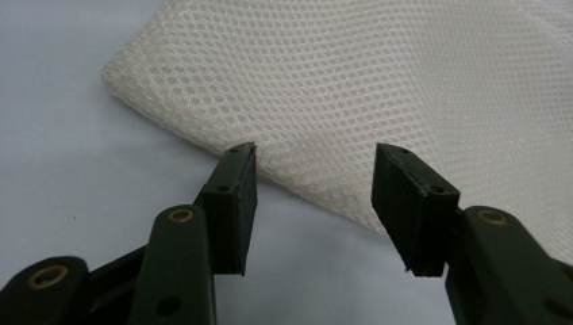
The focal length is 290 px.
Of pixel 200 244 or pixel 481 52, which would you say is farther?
pixel 481 52

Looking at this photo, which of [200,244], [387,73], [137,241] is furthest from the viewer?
[387,73]

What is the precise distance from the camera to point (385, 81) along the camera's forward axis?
173 millimetres

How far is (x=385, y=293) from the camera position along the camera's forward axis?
0.148 meters

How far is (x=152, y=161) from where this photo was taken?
135mm

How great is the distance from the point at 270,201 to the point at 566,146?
8.52 inches

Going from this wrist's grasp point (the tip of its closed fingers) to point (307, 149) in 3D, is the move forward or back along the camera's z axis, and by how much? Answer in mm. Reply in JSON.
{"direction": "forward", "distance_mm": 38}

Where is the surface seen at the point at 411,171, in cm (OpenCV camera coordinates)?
(3.6, 0.2, 8.4)

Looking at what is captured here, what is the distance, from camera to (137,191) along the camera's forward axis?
0.130m

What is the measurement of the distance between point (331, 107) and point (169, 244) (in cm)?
12.2

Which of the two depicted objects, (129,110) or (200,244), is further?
(129,110)

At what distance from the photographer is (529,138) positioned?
19.9cm

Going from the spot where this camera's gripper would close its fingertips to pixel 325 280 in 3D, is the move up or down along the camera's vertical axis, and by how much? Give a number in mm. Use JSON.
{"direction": "down", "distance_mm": 55}

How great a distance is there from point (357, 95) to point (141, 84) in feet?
0.366

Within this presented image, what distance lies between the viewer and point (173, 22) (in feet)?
0.467

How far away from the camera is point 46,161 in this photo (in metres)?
0.123

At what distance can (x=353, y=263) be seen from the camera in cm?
14.8

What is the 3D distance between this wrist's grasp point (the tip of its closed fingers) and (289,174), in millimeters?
32

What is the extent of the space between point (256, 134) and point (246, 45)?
0.170 feet

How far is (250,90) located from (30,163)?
0.100 meters

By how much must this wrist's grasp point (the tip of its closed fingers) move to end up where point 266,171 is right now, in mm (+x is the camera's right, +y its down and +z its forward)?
(-19, 2, 29)

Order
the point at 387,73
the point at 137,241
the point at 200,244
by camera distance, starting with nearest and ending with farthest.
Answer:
the point at 200,244, the point at 137,241, the point at 387,73

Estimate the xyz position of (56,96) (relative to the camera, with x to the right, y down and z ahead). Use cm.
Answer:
(-10.3, -2.9, 13.0)

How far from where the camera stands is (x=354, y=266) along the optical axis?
5.82 inches

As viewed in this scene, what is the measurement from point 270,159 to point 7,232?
109 millimetres

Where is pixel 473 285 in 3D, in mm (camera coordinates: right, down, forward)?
(42, 28, 66)

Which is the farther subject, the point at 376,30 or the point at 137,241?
the point at 376,30
